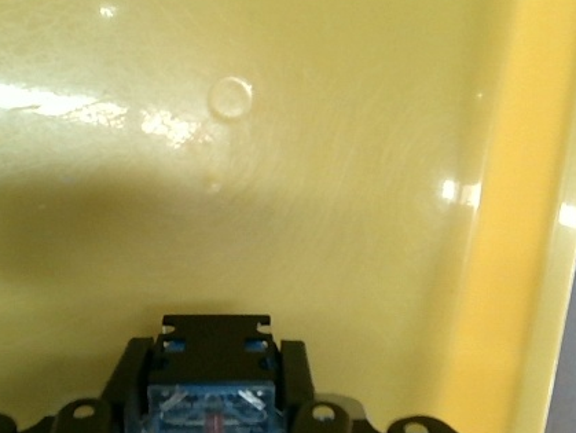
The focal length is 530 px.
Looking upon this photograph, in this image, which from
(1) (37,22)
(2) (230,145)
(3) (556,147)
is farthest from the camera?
(3) (556,147)

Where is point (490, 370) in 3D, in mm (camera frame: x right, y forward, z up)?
(76, 211, -58)

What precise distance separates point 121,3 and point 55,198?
0.066m

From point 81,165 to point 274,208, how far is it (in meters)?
0.066

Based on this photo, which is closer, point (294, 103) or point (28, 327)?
point (28, 327)

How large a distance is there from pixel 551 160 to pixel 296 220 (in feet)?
0.325

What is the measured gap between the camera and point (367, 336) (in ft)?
0.678

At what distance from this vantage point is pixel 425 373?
0.218 meters

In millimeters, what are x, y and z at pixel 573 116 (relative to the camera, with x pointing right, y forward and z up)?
(106, 200, 37)

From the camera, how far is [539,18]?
21.0 cm

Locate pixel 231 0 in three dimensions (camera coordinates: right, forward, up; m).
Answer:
(-0.019, 0.175, 0.073)

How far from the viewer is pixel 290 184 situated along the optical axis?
0.622 feet

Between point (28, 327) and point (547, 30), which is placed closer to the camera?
point (28, 327)

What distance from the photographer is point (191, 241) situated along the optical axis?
179 millimetres

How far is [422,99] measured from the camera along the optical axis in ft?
0.675

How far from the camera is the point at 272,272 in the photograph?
0.191 meters

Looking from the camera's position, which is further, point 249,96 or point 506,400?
point 506,400

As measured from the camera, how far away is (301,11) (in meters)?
0.185

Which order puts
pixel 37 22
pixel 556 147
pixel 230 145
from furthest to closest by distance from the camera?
pixel 556 147
pixel 230 145
pixel 37 22

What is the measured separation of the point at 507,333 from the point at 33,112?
0.185m

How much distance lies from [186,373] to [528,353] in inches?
5.24

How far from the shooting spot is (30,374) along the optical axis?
165 mm
